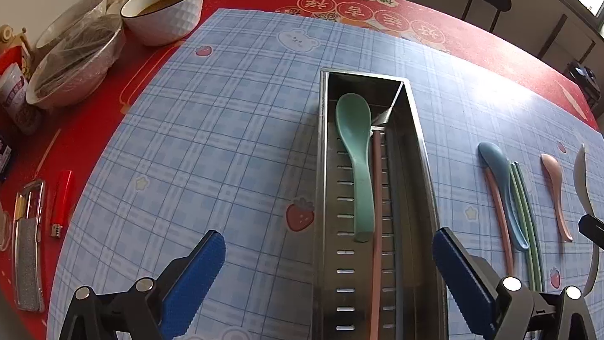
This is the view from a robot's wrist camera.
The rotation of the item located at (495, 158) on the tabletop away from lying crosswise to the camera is 86°.
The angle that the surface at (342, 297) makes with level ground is 1°.
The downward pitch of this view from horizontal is 61°.
